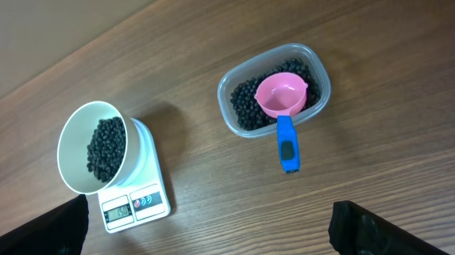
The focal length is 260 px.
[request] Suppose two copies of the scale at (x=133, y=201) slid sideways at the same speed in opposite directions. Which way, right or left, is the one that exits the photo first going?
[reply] Left.
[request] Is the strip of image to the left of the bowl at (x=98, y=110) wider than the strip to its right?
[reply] No.
